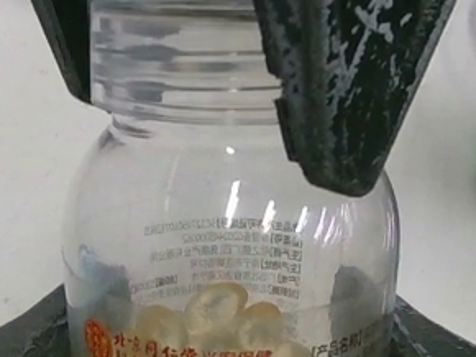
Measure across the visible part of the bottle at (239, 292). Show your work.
Real size ≈ 4.8 cm
Edges: (66, 292), (394, 292)
Apparent size = 394 − 66 = 328 px
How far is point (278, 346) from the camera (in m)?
0.081
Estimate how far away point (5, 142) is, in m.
0.426
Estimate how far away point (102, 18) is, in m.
0.082
